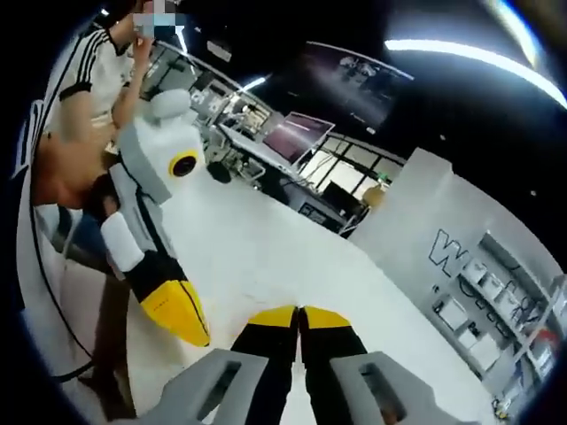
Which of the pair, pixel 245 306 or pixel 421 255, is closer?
pixel 245 306

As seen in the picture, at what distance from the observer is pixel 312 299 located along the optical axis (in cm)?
30.4

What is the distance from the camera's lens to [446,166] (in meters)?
2.17

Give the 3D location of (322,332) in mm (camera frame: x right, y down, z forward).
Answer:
(14, 55, 80)

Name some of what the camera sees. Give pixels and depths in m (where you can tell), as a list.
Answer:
- person (80, 96)
- table (267, 257): 0.332 m

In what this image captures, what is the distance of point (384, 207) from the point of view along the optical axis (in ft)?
8.98

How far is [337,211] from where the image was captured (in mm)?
2789

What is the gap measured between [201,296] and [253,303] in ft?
0.22

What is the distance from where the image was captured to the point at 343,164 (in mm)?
4289

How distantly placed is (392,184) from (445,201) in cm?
94.1

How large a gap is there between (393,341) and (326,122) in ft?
2.43

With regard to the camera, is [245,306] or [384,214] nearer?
[245,306]

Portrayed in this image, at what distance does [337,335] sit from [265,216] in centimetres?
45.5

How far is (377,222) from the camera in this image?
9.022 ft

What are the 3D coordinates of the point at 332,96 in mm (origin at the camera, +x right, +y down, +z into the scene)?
(149, -484, 609)

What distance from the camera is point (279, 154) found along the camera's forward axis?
0.72 metres

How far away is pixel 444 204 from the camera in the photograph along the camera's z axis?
87.49 inches

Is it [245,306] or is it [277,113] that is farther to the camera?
[277,113]
